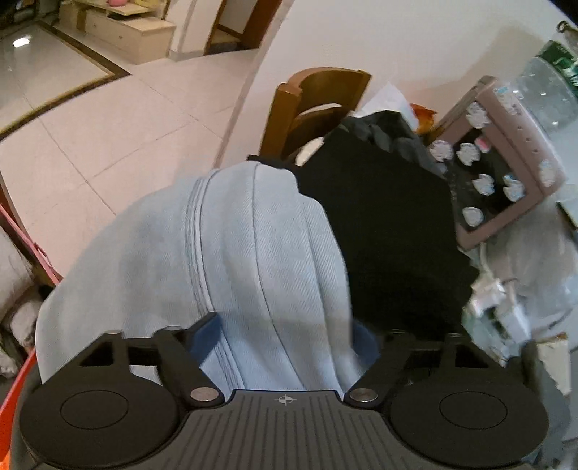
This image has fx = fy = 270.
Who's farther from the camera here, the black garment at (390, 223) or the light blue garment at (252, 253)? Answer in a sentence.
Between the black garment at (390, 223) and the light blue garment at (252, 253), the one lying at greater depth is the black garment.
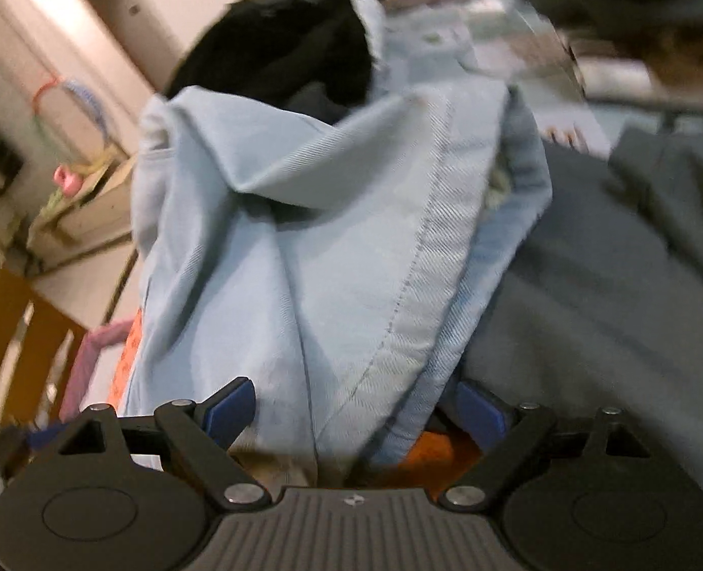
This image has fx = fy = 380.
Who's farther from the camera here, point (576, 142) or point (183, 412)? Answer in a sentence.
Between point (576, 142) and point (183, 412), the one lying at greater depth is point (576, 142).
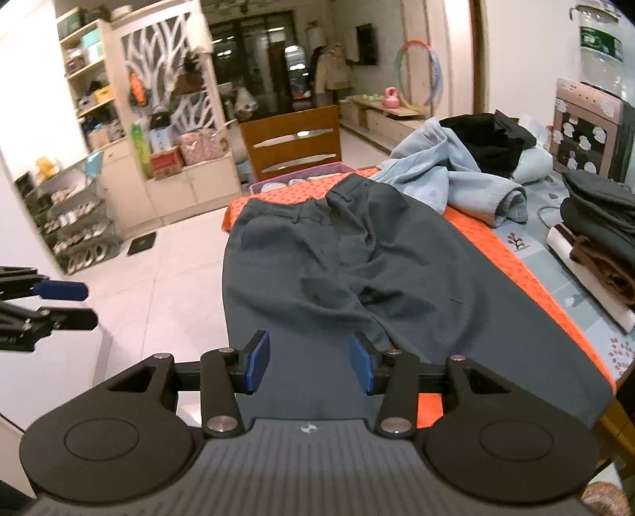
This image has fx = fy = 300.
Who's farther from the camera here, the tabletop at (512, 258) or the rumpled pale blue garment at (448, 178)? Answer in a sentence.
Between the tabletop at (512, 258) and the rumpled pale blue garment at (448, 178), the one lying at greater depth is the rumpled pale blue garment.
